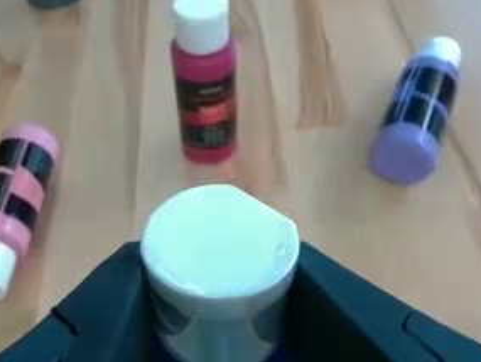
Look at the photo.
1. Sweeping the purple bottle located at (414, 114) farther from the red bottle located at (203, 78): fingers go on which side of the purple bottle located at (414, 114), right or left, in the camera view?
left
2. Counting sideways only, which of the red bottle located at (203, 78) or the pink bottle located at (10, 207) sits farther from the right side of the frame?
the pink bottle
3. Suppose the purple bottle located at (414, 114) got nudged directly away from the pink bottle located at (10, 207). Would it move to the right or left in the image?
right
